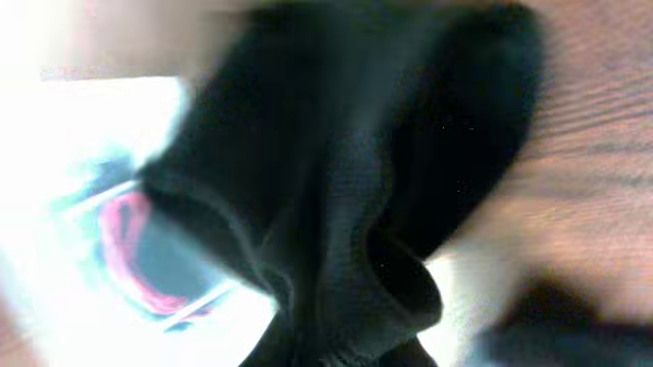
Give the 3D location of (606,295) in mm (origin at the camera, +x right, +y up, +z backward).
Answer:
(96, -38, -111)

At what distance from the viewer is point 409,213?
5.50 inches

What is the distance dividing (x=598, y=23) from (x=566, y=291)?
0.291ft

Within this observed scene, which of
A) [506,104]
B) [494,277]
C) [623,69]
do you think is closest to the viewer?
[623,69]

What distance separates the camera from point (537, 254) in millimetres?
120

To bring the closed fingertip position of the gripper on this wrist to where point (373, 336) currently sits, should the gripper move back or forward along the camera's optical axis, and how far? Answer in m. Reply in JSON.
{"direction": "back", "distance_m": 0.030}

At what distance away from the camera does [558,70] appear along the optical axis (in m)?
0.095

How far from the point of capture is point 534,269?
123 mm

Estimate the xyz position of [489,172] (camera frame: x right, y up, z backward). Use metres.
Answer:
(0.060, 0.003, -0.120)

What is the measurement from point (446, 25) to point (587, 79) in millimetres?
43

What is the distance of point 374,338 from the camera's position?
2.52 inches

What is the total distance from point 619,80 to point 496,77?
3.0 centimetres

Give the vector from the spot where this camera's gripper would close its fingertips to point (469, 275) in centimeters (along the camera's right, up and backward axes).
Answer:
(6.4, -0.6, -4.8)

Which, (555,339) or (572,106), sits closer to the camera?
(572,106)

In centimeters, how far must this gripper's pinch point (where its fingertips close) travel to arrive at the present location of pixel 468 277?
8.1

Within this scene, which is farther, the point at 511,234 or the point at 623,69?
the point at 511,234

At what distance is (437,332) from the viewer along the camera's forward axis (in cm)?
17.1

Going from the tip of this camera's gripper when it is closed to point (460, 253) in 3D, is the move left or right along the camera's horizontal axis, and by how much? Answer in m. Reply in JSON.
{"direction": "right", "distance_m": 0.059}

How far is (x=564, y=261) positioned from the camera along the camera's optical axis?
115 millimetres

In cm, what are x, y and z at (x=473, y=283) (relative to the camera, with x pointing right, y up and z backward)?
(6.6, -4.4, -14.4)

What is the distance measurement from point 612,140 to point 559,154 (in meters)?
0.013

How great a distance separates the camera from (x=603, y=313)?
0.114 meters

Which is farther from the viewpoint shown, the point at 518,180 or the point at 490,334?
the point at 490,334

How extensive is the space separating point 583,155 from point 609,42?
3.2 centimetres

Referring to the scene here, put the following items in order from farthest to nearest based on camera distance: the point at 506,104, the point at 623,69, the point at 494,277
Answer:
the point at 494,277, the point at 506,104, the point at 623,69

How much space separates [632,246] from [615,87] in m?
0.050

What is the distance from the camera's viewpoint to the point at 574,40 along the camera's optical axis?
0.294 ft
